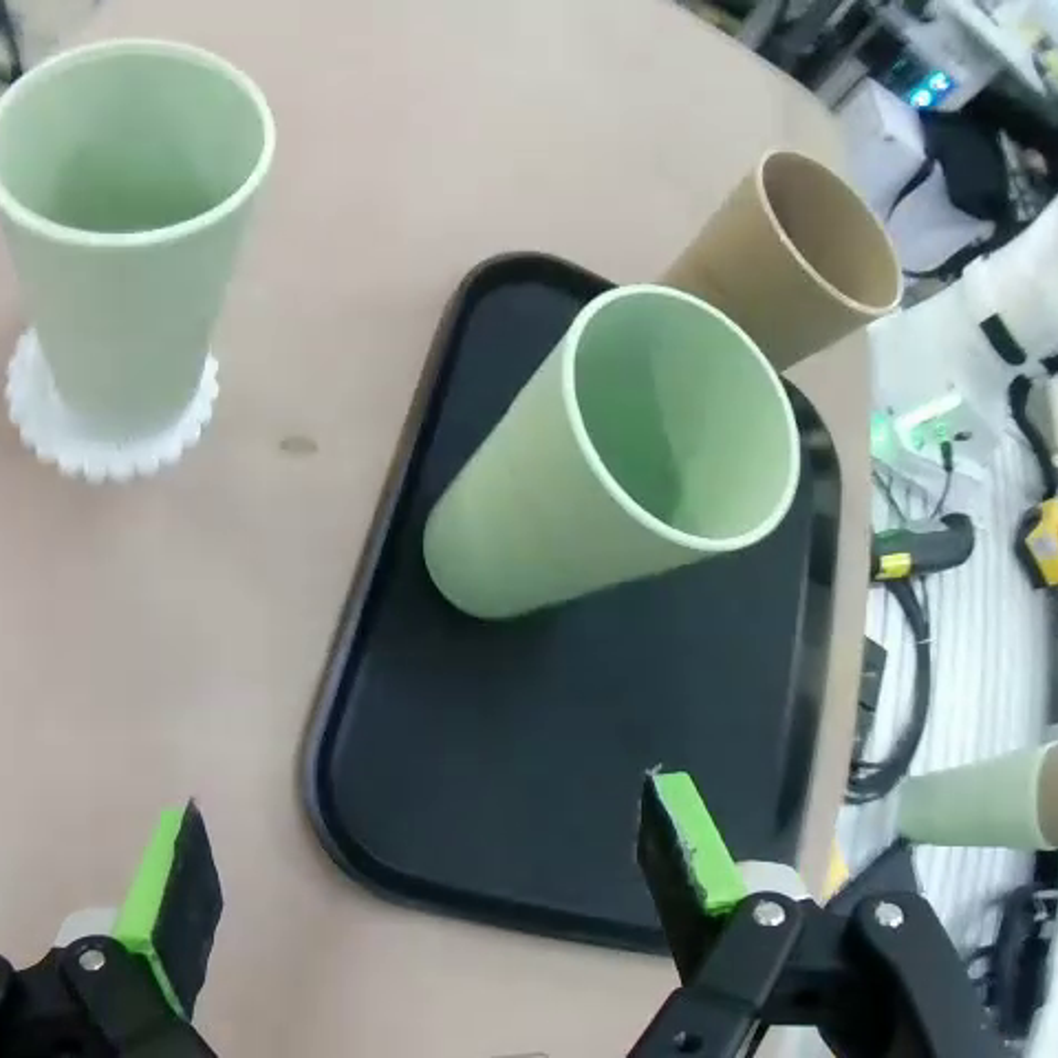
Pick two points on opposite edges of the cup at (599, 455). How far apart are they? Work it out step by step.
Real size: about 7.4 cm
Edge pixels: (563, 337), (636, 575)
Size in pixels = sqrt((636 - 563)^2 + (575 - 337)^2) = 249 px
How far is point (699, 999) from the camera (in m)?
0.083
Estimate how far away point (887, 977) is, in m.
0.083
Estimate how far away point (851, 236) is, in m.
0.315
